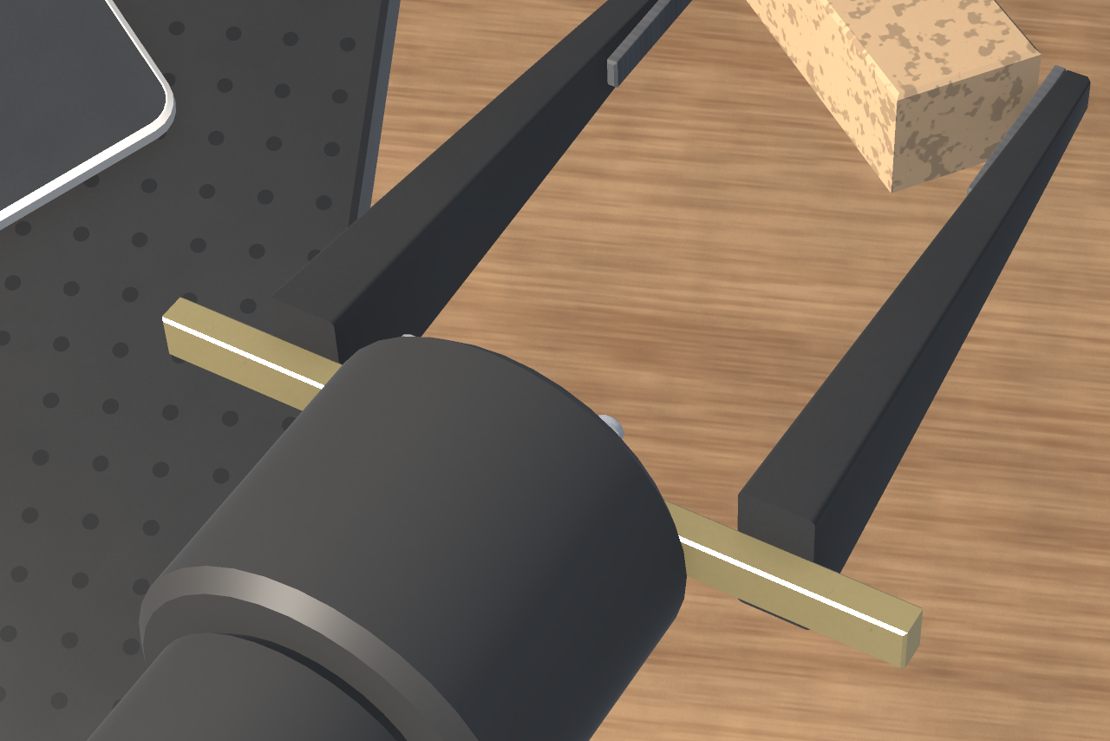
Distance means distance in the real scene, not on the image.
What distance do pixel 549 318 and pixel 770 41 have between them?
24.2 centimetres

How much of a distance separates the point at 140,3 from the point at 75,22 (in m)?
0.021

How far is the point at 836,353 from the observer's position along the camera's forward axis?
70.74 inches

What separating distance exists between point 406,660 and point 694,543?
0.196ft

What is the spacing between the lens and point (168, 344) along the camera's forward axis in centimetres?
46.5

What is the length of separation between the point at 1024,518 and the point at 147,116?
104.1cm

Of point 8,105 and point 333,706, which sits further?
point 8,105

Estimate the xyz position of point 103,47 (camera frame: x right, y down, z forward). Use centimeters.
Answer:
(-12.9, -9.3, 82.0)

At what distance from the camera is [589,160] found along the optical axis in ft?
6.053

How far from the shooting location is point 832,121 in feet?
6.076

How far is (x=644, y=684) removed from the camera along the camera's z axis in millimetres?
1725

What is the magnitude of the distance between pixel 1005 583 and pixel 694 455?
205mm

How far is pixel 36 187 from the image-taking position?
0.805 meters

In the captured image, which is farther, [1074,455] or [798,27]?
[1074,455]

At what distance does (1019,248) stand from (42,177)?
110.5 centimetres

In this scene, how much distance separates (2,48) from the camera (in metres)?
0.821

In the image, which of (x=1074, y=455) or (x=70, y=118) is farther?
(x=1074, y=455)

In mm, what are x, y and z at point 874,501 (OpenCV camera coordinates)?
(50, 20, 446)

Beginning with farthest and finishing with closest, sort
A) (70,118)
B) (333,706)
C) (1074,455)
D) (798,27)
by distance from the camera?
(1074,455) → (70,118) → (798,27) → (333,706)

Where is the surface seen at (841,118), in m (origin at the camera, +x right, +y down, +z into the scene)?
(0.051, -0.045, 0.507)

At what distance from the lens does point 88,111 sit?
813mm

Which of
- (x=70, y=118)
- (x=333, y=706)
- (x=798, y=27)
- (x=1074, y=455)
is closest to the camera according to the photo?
(x=333, y=706)

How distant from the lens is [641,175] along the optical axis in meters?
1.841
